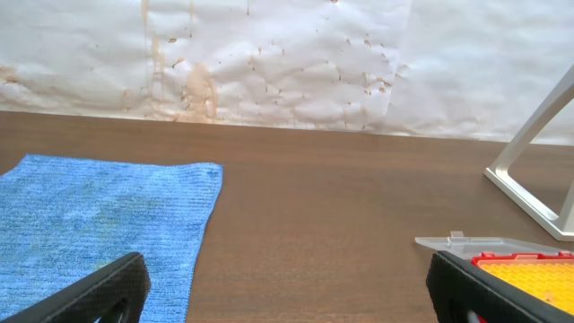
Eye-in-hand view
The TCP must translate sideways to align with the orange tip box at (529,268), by 21.9 cm to the right.
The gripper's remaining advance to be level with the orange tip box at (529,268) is 13.6 cm.
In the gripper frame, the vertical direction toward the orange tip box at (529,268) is down.
